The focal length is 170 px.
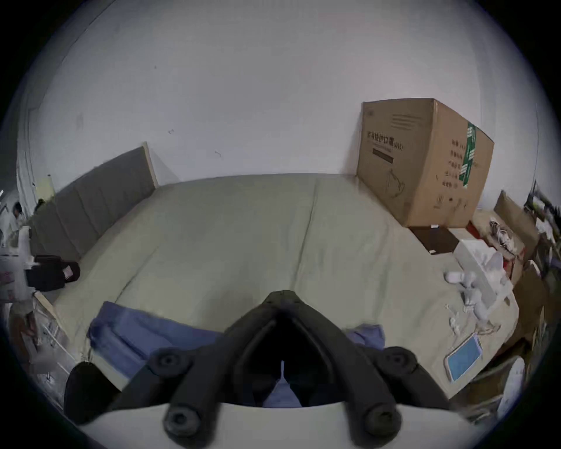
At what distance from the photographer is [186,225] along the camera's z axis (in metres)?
0.699

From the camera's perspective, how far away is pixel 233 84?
2.482 ft

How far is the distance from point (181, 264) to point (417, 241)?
864 mm

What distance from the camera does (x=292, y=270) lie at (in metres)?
0.445

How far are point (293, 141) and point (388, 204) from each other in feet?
2.192

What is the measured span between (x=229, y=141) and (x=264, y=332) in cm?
113.1

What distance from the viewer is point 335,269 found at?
435mm

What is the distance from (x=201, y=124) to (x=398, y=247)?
1.278 metres

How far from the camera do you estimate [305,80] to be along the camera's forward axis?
28.87 inches

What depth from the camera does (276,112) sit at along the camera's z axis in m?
0.861

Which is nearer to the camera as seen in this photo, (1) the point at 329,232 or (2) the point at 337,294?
(2) the point at 337,294

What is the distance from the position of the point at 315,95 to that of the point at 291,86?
15.5cm

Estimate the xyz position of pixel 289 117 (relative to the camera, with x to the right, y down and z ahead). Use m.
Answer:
(0.056, -0.652, 0.874)

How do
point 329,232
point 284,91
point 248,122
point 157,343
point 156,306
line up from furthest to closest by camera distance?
1. point 248,122
2. point 284,91
3. point 329,232
4. point 156,306
5. point 157,343

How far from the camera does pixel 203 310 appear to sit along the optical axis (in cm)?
34.7

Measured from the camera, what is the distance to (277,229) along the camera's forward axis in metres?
0.620

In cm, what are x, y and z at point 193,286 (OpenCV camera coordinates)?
(-24.8, 17.5, 40.9)

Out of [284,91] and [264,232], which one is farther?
[284,91]

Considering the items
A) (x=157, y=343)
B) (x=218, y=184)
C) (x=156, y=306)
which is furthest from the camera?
(x=218, y=184)

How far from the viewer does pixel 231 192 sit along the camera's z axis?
0.985m

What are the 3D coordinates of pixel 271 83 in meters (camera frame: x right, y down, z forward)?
(-0.055, -0.844, 0.755)

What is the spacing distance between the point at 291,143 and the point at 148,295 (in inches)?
41.46
